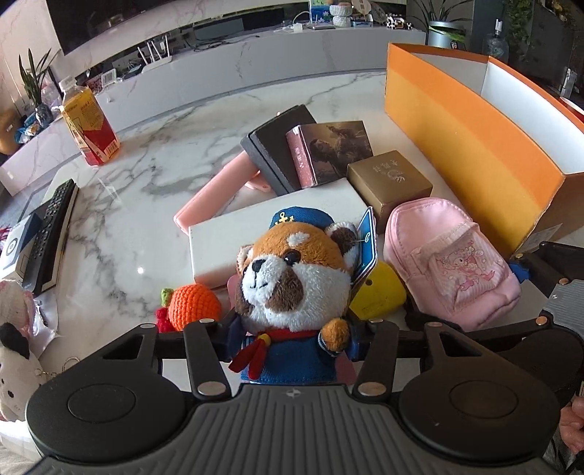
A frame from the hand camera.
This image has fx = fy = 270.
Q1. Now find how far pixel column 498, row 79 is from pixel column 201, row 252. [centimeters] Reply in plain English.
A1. The 3D distance between pixel column 201, row 252 and pixel column 498, row 79 comes to 49.7 centimeters.

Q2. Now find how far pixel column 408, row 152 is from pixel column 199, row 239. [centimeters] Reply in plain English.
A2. The 3D distance between pixel column 199, row 239 and pixel column 408, row 152 comes to 26.1 centimeters.

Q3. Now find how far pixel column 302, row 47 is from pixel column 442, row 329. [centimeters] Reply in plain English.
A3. The 3D distance between pixel column 442, row 329 and pixel column 302, row 47 comes to 169.3 centimeters.

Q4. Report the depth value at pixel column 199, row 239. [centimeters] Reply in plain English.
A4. From where the picture was taken, pixel column 199, row 239 is about 21.7 centimeters away.

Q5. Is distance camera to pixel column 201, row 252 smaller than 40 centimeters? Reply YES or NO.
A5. YES.

